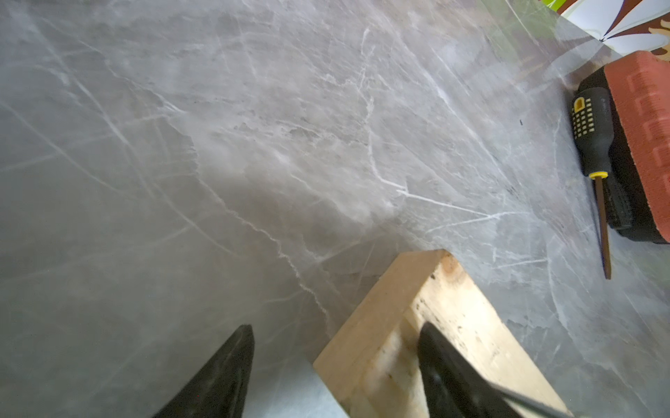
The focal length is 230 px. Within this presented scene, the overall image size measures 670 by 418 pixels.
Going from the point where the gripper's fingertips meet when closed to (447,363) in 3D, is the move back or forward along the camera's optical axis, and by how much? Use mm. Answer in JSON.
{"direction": "back", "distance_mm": 22}

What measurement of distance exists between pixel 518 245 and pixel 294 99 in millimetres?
204

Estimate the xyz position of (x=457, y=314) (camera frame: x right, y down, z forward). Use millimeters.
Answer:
(57, 46, 107)

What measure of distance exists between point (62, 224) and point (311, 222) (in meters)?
0.11

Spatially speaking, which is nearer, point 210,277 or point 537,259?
point 210,277

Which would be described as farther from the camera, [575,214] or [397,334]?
[575,214]

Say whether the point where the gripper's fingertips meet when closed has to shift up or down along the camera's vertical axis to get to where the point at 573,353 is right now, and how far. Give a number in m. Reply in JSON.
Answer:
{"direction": "down", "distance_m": 0.060}

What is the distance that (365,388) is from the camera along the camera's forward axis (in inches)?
3.39

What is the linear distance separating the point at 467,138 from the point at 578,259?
0.504 ft

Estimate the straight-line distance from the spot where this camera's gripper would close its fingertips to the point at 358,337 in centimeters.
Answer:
1.8

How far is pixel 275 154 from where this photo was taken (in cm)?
13.6

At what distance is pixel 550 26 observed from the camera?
31.4 centimetres

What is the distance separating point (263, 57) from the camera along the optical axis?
0.484 feet

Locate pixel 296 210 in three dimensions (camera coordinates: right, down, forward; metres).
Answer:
(-0.021, 0.002, 0.133)

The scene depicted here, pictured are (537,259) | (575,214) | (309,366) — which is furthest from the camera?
(575,214)

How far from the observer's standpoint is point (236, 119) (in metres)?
0.13

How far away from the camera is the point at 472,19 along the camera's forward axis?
0.812 ft

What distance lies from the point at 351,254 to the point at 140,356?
10.4 centimetres

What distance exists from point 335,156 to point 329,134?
1.5cm

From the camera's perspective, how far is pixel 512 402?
8.5cm

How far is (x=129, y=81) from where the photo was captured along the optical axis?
11.7 cm

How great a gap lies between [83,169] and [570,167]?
39.2 cm

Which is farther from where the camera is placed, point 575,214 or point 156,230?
point 575,214

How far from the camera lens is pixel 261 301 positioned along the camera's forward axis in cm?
11.6

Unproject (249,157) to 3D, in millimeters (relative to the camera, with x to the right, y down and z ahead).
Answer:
(-46, -26, 130)

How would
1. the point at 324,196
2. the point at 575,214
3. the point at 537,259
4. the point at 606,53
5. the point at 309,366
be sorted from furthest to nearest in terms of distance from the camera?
the point at 606,53
the point at 575,214
the point at 537,259
the point at 324,196
the point at 309,366

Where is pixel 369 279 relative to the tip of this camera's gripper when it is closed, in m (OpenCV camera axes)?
(0.021, -0.010, 0.044)
